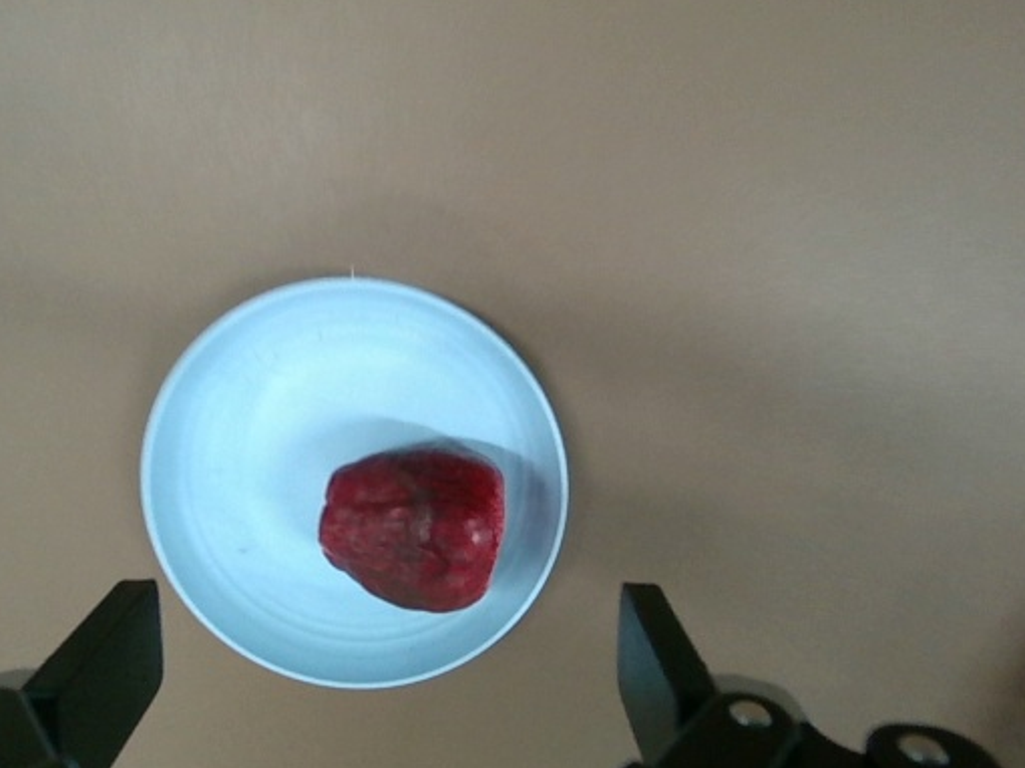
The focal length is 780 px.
Check whether the width of the blue plate at (322, 374) is under 40 cm.
Answer: yes
Tell me how far into the scene the blue plate at (322, 374) sits, measured from the camera. [cm] Reply in plain English.
Answer: I'd say 37.3 cm.
